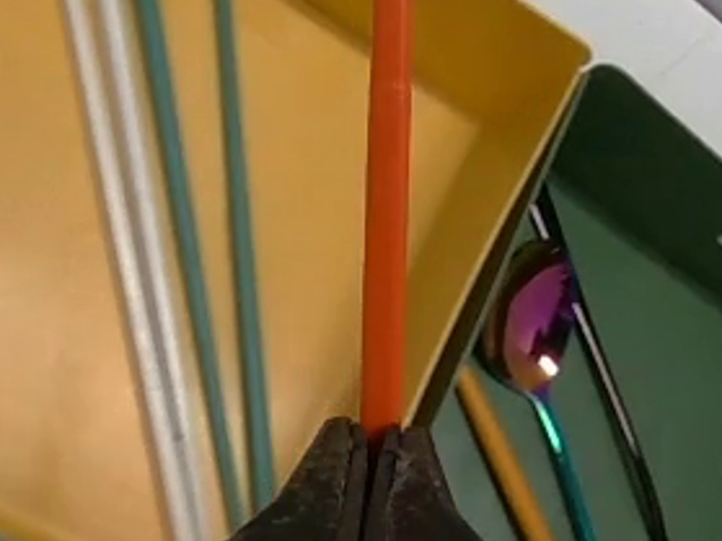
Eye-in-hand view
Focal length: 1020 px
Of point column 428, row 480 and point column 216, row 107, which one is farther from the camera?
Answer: Point column 216, row 107.
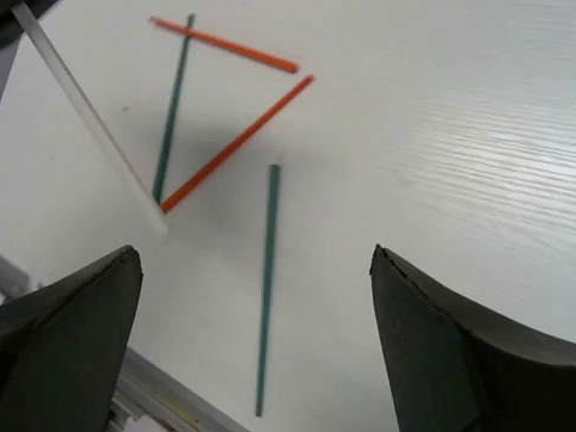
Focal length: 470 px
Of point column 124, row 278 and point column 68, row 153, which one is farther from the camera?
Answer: Point column 68, row 153.
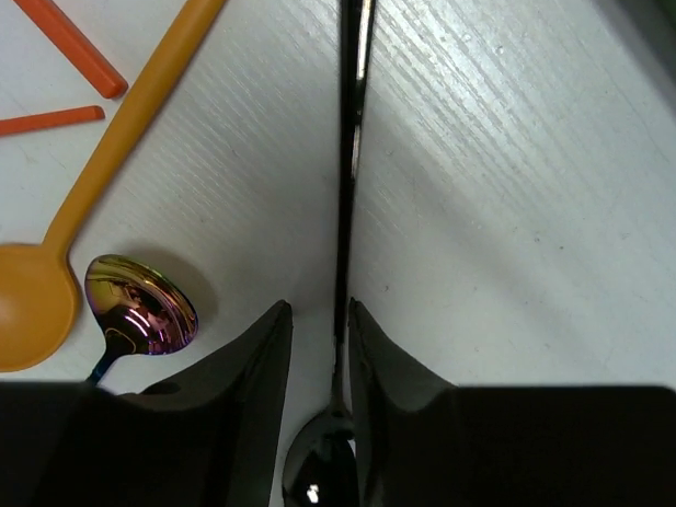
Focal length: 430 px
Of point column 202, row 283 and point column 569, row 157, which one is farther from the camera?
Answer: Point column 202, row 283.
